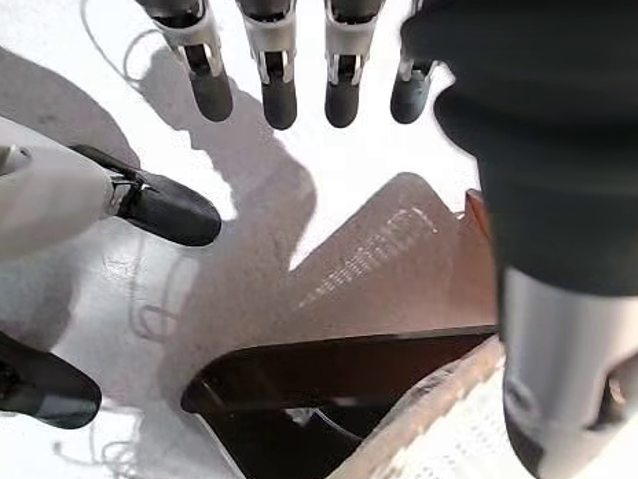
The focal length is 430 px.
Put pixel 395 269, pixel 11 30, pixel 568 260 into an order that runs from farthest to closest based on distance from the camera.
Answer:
pixel 395 269 > pixel 11 30 > pixel 568 260

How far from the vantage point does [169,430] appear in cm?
59.9

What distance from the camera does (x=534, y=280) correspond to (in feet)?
0.245

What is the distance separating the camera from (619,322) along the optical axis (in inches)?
2.82

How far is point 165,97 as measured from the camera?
516 mm

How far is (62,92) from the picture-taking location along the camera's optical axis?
0.486 m

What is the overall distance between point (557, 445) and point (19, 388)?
56.4 centimetres

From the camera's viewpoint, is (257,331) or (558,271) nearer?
(558,271)

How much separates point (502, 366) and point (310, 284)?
39.9 centimetres

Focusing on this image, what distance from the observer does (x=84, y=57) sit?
0.486m

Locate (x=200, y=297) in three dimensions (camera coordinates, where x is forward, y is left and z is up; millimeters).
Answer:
(568, 160, -79)

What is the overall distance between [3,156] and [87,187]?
0.087m

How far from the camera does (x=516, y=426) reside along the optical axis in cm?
9.8

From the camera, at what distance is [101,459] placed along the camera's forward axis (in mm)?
585

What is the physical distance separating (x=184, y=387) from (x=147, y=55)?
434mm

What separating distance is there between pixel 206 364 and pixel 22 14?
477mm

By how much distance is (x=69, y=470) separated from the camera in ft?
1.891

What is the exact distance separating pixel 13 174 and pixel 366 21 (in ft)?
0.613

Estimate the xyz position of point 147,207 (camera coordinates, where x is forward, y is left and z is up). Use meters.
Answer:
(0.480, 0.196, 0.037)

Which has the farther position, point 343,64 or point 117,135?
point 117,135

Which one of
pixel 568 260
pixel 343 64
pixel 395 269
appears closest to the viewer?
pixel 568 260

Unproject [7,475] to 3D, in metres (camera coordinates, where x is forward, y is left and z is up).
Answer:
(0.557, 0.422, -0.320)

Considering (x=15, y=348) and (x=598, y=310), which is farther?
(x=15, y=348)
